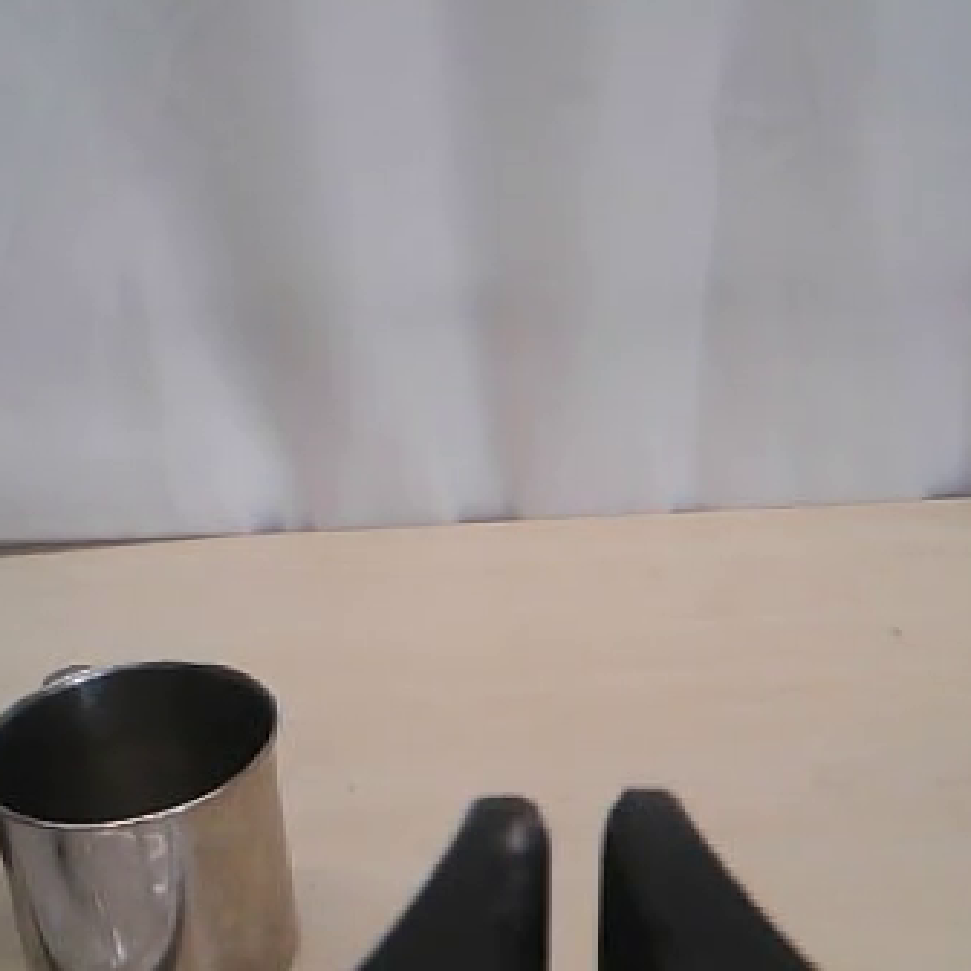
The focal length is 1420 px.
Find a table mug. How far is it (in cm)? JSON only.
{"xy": [128, 781], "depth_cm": 44.2}
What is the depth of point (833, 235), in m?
0.673
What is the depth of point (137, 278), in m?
0.662
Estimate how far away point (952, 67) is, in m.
0.641
